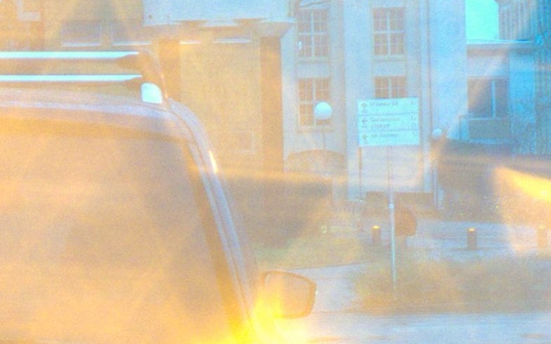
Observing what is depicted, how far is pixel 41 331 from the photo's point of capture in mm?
4758

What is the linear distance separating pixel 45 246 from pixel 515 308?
8.12 m

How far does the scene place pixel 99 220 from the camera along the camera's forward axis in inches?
188

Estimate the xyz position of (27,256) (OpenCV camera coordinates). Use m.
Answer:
(-0.49, 0.17, 4.76)

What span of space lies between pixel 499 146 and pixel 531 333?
0.98 meters

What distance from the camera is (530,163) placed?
12.7 m

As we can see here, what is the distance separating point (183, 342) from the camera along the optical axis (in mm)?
4676

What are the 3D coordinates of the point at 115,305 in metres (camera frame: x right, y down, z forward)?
(-0.31, 0.26, 4.74)

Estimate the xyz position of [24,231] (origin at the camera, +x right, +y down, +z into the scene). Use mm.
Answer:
(-493, 117, 4732)

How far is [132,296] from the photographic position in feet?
15.5

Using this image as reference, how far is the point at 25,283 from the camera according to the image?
4.77 meters

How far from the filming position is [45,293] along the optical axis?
15.6 ft

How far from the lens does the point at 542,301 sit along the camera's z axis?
12727 millimetres

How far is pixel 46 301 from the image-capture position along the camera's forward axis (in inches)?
187
